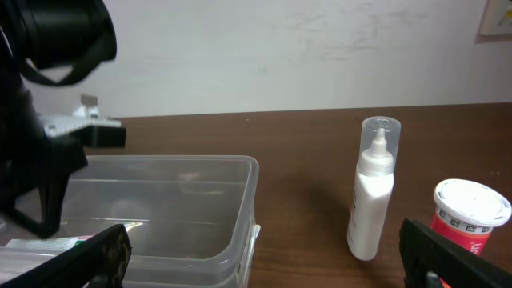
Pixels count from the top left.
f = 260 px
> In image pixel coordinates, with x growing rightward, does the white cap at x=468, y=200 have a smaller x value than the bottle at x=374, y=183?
no
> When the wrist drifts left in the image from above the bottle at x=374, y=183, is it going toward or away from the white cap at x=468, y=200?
away from
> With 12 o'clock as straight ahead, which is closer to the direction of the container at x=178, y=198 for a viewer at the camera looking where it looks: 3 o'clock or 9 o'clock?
9 o'clock
